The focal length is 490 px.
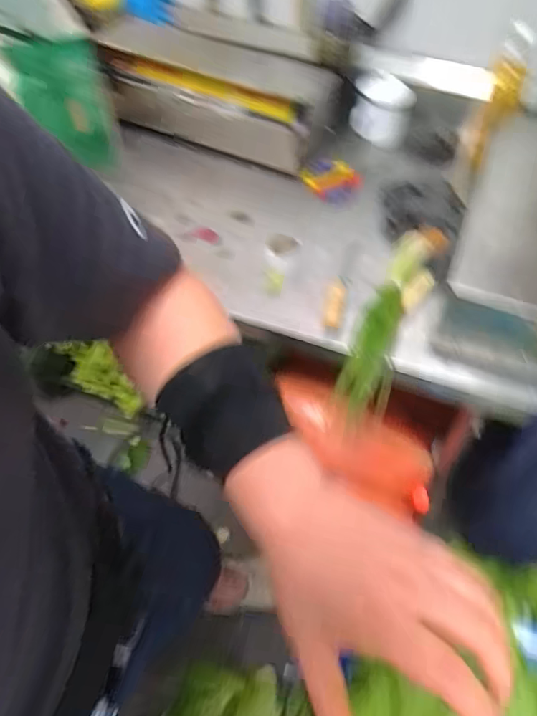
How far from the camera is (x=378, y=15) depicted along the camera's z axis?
0.943m

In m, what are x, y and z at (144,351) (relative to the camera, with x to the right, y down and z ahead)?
(-0.083, -0.010, 0.380)

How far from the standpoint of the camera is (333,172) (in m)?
0.939

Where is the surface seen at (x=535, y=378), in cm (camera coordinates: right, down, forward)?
(38.9, 2.6, 65.7)

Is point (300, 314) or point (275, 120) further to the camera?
point (275, 120)

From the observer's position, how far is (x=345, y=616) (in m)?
0.297

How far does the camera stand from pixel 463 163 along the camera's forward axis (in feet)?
3.171

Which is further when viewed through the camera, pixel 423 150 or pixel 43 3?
pixel 423 150

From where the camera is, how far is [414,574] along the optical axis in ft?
0.952

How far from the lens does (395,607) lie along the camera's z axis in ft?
0.918

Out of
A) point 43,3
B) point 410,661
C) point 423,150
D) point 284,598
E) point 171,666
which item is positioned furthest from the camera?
point 171,666

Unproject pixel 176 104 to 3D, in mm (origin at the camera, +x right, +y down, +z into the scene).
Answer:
(-168, -500, 947)

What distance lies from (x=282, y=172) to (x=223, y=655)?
1.090 meters

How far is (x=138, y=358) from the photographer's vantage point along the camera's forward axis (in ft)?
1.261

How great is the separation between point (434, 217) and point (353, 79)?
378mm

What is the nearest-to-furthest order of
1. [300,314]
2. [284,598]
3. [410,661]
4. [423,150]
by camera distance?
[410,661]
[284,598]
[300,314]
[423,150]

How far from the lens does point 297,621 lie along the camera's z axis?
0.316 meters

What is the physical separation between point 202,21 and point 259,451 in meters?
1.115

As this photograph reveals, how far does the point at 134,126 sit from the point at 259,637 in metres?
1.172

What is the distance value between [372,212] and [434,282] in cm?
20.3

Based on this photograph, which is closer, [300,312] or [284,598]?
[284,598]

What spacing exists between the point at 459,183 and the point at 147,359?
87.6 cm

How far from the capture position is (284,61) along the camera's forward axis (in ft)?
3.165
